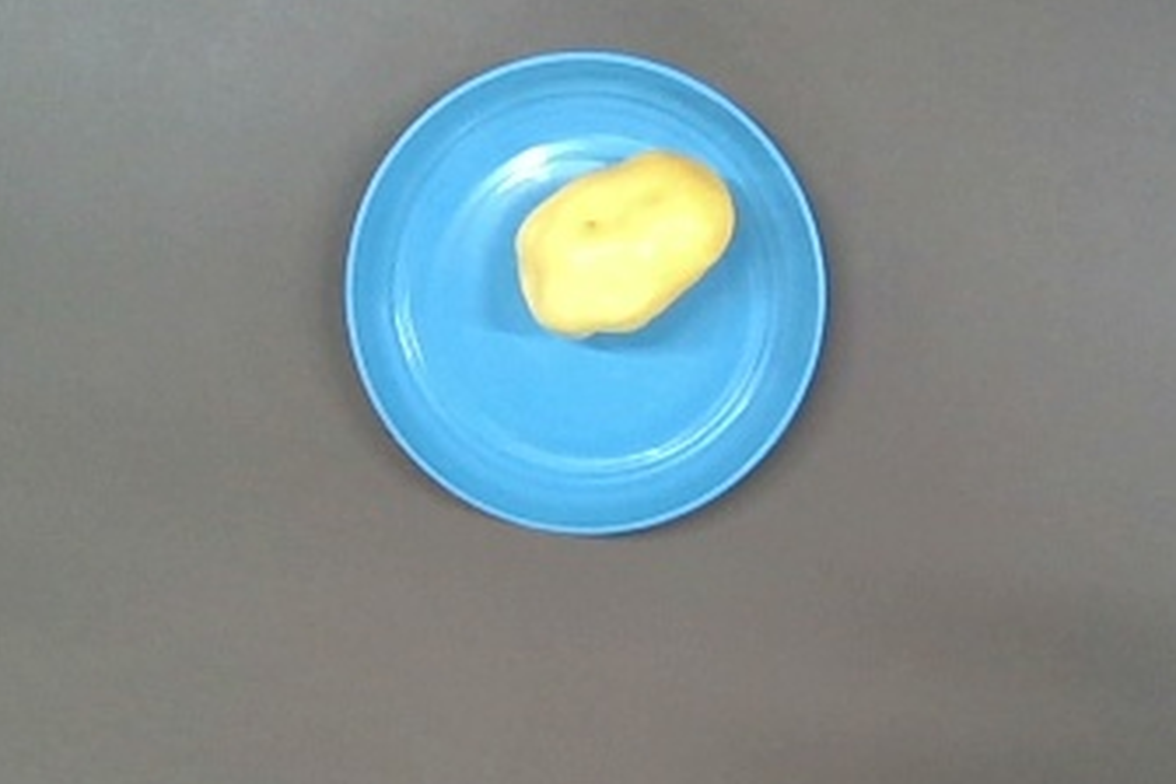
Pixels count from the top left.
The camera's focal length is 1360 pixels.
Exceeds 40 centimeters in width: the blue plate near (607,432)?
No.
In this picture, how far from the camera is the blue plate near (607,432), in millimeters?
586 millimeters.
